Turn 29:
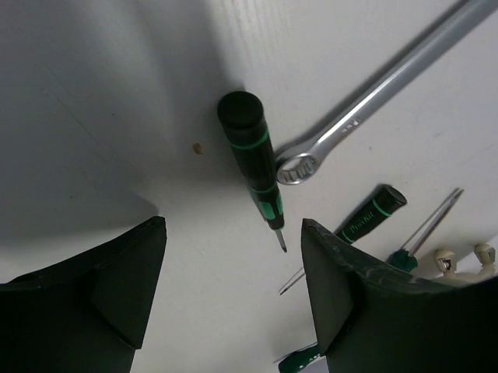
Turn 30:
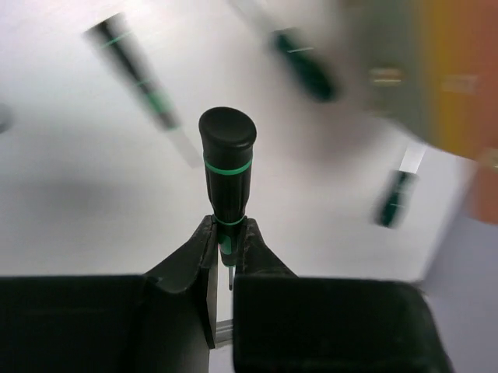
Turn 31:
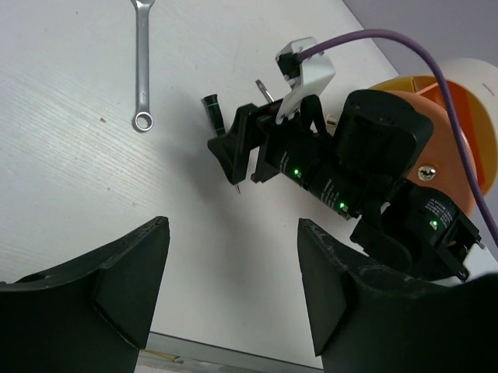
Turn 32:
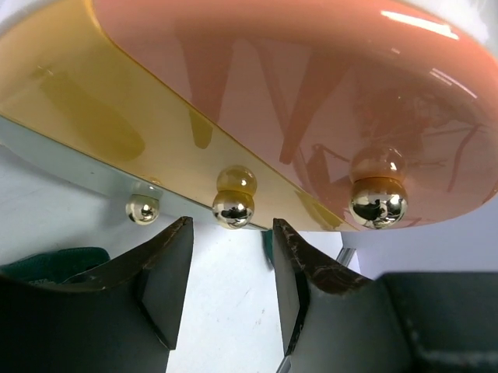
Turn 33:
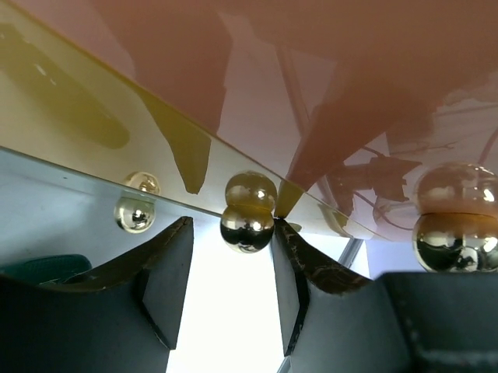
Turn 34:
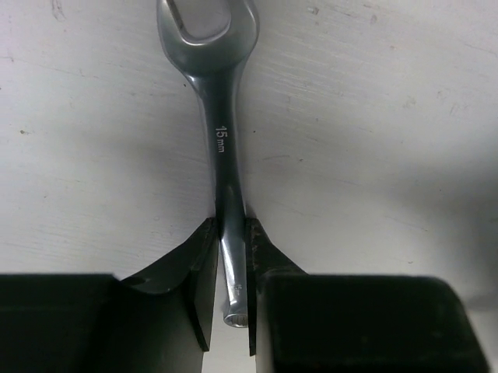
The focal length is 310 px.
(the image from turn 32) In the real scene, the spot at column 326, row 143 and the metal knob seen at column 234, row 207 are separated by 7 centimeters, point to point.
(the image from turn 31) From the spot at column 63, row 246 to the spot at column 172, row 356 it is 19 centimeters.
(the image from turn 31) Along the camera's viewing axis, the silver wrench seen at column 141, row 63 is 38 centimeters out.
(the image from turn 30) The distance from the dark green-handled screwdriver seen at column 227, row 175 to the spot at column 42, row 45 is 20 centimeters.
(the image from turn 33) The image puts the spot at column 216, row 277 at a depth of 32 centimeters.
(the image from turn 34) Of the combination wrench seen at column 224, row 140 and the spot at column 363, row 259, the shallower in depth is the combination wrench seen at column 224, row 140.
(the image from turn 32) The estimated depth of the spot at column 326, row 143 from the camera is 12 centimeters.
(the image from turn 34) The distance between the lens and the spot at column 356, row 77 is 10 centimeters.
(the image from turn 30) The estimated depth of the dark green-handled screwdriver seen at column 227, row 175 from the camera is 11 centimeters.
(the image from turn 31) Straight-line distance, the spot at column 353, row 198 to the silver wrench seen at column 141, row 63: 30 centimeters.
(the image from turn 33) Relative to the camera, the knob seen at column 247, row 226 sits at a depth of 13 centimeters.
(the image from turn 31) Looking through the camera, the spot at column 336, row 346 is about 9 centimeters away.
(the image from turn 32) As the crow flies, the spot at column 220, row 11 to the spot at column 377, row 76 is 5 centimeters.
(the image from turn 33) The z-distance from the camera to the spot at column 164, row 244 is 11 centimeters.
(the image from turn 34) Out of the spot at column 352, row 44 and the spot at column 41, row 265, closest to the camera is the spot at column 352, row 44.
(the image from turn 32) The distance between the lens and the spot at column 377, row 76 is 9 centimeters.
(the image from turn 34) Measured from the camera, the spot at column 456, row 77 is 10 centimeters away.
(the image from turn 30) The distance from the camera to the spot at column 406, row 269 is 66 centimeters.
